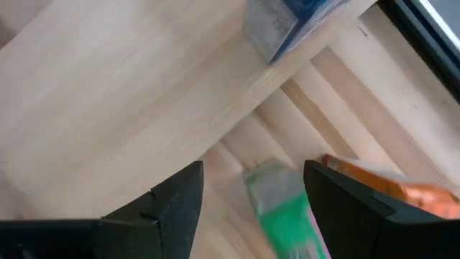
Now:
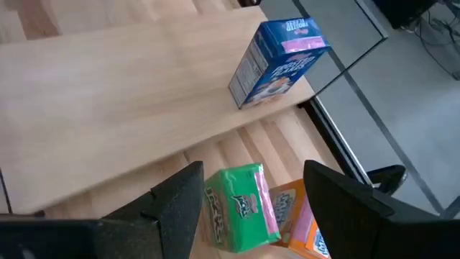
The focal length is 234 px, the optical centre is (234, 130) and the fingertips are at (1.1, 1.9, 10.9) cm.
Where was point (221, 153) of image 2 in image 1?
[263, 122]
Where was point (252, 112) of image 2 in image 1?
[290, 63]
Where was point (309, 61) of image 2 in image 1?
out of view
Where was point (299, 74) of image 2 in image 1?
out of view
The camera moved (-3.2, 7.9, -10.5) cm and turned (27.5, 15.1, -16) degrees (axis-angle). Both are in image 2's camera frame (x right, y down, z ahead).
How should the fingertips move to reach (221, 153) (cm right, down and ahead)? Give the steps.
Match in image 1: (263, 122)
Lens distortion: small
With the camera's turn undone = (263, 122) rotated by (-27.5, -15.1, 16) degrees = (184, 241)
Disparity in y = 241 - 153 = 88 px
Pixels from centre = 241 - 130 = 111 px
Depth = (focal length * move down - pixels from centre * move ahead) / disparity = (234 * 7.9 - 111 * (-10.5)) / 88 = (1848.6 - (-1165.5)) / 88 = 3014.1 / 88 = 34.3 cm
Right of the camera = (x - centre x) * depth / focal length = (221 - 234) * 34.3 / 234 = -1.9 cm
Down from the camera = (y - centre y) * depth / focal length = (153 - 130) * 34.3 / 234 = 3.4 cm
Offset = (right, down, depth) - fingertips = (-1.9, 3.4, 34.3) - (1.1, 1.9, 10.9) = (-3.0, 1.5, 23.4) cm
Between the fingers? no
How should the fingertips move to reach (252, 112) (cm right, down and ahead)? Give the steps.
Match in image 1: (290, 63)
Lens distortion: small
With the camera's turn undone = (290, 63) rotated by (-27.5, -15.1, 16) degrees = (227, 186)
Disparity in y = 186 - 112 = 74 px
Pixels from centre = 186 - 130 = 56 px
Depth = (focal length * move down - pixels from centre * move ahead) / disparity = (234 * 7.9 - 56 * (-10.5)) / 74 = (1848.6 - (-588)) / 74 = 2436.6 / 74 = 32.9 cm
Right of the camera = (x - centre x) * depth / focal length = (252 - 234) * 32.9 / 234 = 2.5 cm
Down from the camera = (y - centre y) * depth / focal length = (112 - 130) * 32.9 / 234 = -2.5 cm
Offset = (right, down, depth) - fingertips = (2.5, -2.5, 32.9) - (1.1, 1.9, 10.9) = (1.4, -4.4, 22.0) cm
Between the fingers? no
